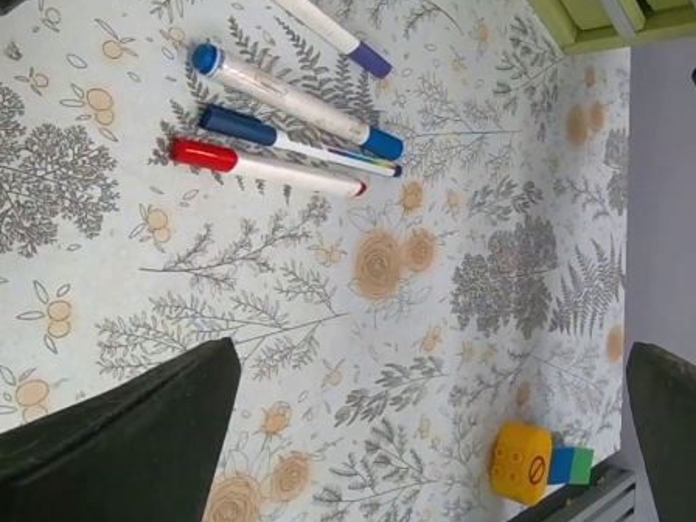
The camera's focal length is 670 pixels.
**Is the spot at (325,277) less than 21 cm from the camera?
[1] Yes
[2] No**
2

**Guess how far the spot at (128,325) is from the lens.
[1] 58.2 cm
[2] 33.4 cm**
2

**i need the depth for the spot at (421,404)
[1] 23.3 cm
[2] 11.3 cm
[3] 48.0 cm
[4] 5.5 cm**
3

